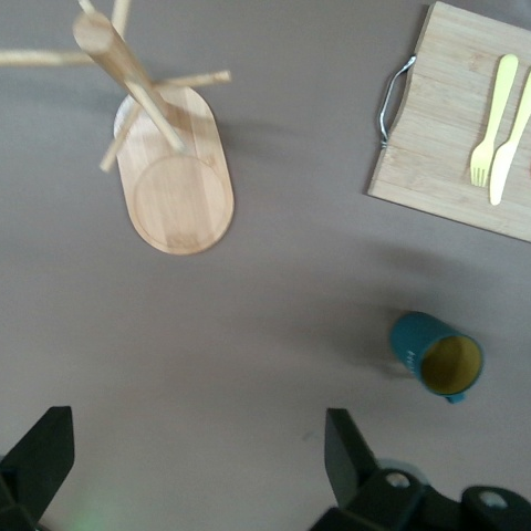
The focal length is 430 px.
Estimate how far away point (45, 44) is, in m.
0.527
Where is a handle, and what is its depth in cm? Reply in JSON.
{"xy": [508, 63], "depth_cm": 51.8}
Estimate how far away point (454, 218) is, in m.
0.562
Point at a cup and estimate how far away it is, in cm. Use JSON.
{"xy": [451, 365], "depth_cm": 55.9}
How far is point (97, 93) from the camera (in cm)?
53.8
